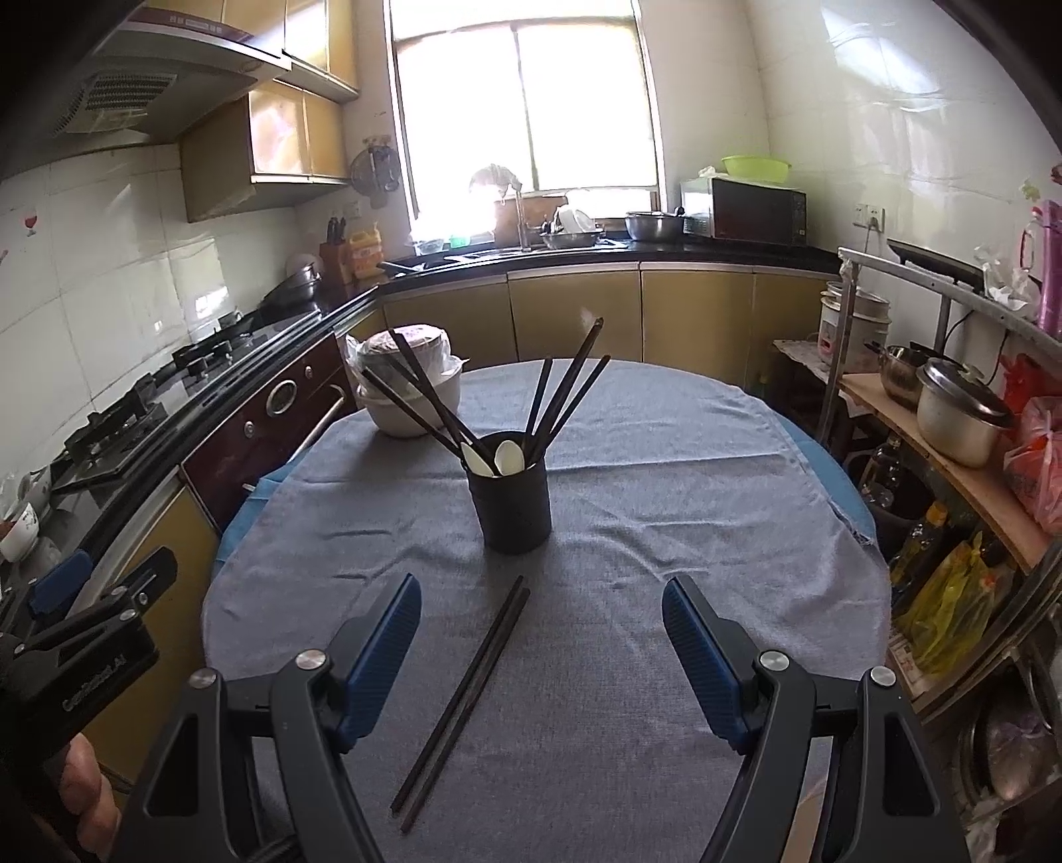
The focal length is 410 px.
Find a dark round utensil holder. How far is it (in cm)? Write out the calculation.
Position in the image: (510, 504)
Opposite edges: (477, 516), (549, 501)
Apparent size = sqrt((549 - 477)^2 + (516 - 501)^2) = 74 px
Actual size ≈ 7.2 cm
Distance from the camera = focal length * actual size / apparent size = 410 * 7.2 / 74 = 39.9 cm
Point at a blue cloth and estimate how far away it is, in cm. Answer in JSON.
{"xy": [831, 474], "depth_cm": 44.6}
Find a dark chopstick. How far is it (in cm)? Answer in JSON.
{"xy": [477, 660], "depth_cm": 31.6}
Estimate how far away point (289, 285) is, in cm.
122.9
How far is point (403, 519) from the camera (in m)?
0.479
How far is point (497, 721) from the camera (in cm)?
27.0
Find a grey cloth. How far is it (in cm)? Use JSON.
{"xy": [588, 750], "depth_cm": 24.4}
